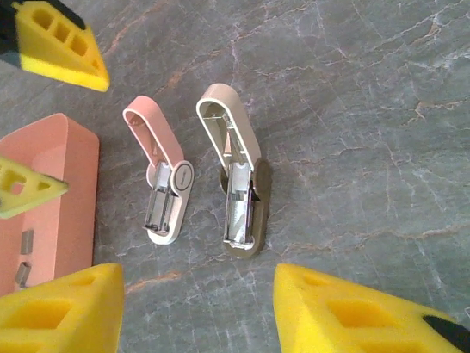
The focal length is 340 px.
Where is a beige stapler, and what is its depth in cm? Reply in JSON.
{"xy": [236, 177], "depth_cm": 22.2}
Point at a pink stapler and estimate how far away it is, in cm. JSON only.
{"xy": [162, 175], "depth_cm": 25.8}
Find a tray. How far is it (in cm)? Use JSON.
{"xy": [78, 186], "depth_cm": 29.8}
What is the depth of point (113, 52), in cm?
37.1
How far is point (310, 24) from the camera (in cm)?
24.6
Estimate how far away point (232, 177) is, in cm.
22.3
